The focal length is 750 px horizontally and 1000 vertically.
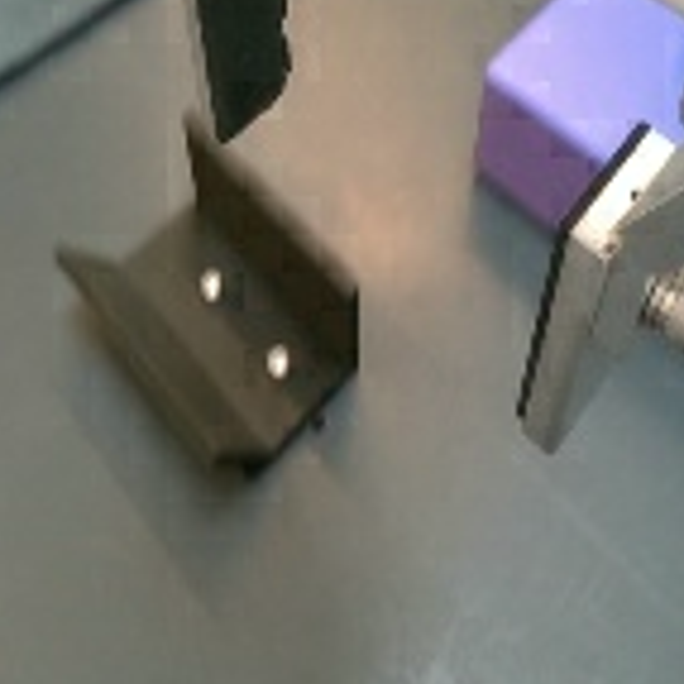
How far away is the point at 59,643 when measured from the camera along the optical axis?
1.001 feet

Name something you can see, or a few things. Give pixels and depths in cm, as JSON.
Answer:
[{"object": "fixture", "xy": [217, 322], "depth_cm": 37.1}]

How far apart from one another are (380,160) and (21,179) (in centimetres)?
20.4

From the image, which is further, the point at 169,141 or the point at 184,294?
the point at 169,141

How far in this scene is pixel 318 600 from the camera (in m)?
0.313

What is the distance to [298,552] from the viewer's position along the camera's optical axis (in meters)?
0.323

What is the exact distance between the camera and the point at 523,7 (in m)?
0.493

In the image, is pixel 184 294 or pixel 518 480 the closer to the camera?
pixel 518 480

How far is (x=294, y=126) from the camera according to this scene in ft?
1.455

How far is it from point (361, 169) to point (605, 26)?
141 mm

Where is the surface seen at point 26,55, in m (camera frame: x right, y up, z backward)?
(-0.195, 0.133, -0.465)

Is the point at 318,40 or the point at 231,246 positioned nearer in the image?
the point at 231,246

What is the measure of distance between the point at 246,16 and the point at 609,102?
25.7 centimetres

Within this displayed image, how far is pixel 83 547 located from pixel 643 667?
24.0cm

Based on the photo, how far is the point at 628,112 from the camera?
36.7 cm

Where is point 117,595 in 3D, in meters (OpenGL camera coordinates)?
(-0.096, -0.081, -0.315)

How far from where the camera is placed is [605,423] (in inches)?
13.79

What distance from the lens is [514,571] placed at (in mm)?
318
